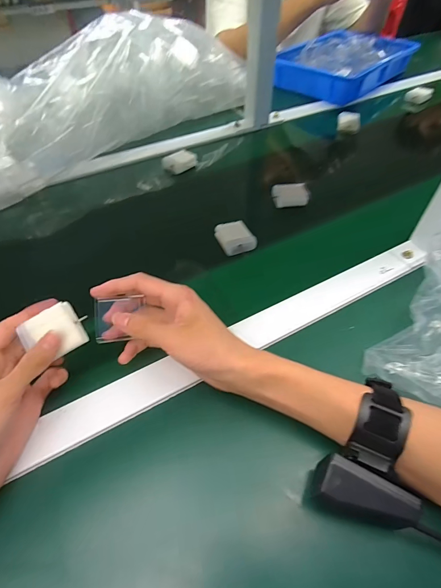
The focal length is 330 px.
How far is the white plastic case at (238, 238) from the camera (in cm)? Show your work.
Endpoints: (218, 242), (252, 233)
Real size ≈ 4.9 cm
Size in pixels = sqrt((252 - 218)^2 + (242 - 233)^2) = 35 px
Depth = focal length * real size / size in pixels = 330 * 4.9 / 35 = 46.2 cm
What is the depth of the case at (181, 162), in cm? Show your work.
Endpoints: (163, 168), (196, 155)
Real size ≈ 6.4 cm
Size in pixels = sqrt((196 - 163)^2 + (168 - 155)^2) = 35 px
Depth = focal length * real size / size in pixels = 330 * 6.4 / 35 = 60.3 cm
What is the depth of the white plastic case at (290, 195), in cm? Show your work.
Endpoints: (271, 196), (310, 193)
Real size ≈ 6.1 cm
Size in pixels = sqrt((310 - 271)^2 + (196 - 193)^2) = 39 px
Depth = focal length * real size / size in pixels = 330 * 6.1 / 39 = 51.6 cm
